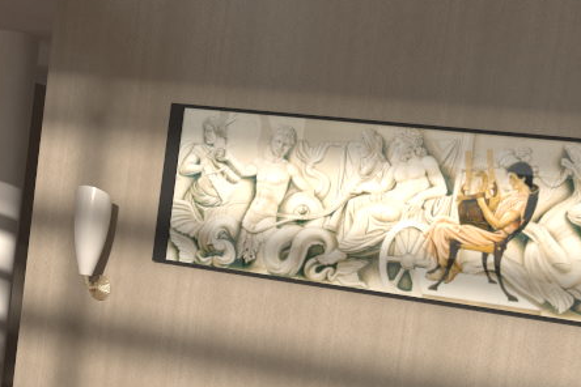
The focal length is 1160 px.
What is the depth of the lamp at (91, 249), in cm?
362.9
